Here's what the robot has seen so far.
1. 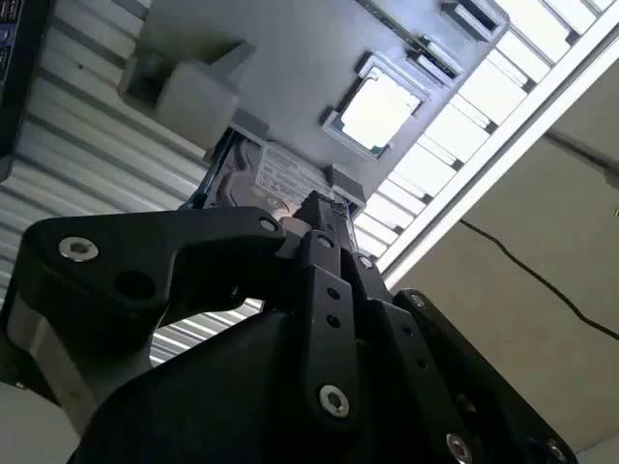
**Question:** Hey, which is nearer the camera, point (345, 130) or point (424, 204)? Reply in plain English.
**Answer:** Comparing point (345, 130) with point (424, 204), the nearer to the camera is point (345, 130).

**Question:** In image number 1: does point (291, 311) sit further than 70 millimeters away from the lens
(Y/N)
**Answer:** Y

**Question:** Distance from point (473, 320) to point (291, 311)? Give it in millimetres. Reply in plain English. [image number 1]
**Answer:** The distance of point (291, 311) from point (473, 320) is about 1628 millimeters.

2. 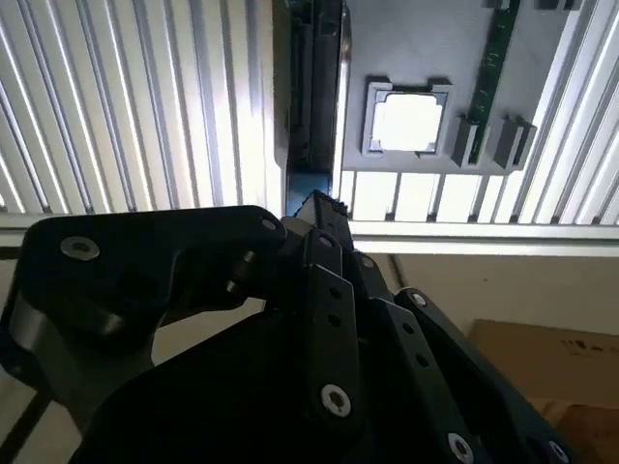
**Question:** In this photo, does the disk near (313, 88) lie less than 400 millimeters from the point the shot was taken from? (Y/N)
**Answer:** Y

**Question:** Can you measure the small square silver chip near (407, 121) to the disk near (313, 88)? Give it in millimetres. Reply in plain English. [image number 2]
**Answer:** The estimated distance from the disk near (313, 88) to the small square silver chip near (407, 121) is 160 millimeters.

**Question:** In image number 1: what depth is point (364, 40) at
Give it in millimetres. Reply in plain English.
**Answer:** Point (364, 40) lies at roughly 271 millimeters from the camera.

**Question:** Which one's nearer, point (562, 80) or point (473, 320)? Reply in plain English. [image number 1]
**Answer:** Depth-wise, of point (562, 80) and point (473, 320), the nearer is point (562, 80).

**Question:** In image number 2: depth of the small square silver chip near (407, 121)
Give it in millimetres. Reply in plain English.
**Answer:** The camera is separated from the small square silver chip near (407, 121) by 289 millimeters.

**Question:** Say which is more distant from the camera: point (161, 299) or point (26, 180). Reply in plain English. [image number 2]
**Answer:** Seen from the camera, of point (161, 299) and point (26, 180) the further one is point (26, 180).

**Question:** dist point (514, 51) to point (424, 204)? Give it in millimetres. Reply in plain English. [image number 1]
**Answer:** Point (424, 204) lies at a distance from point (514, 51) of about 138 millimeters.

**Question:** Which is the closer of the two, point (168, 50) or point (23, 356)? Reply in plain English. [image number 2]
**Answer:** When point (168, 50) and point (23, 356) are compared by distance to the camera, the closer is point (23, 356).

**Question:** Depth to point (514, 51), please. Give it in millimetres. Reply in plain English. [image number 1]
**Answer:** Point (514, 51) lies at roughly 285 millimeters from the camera.

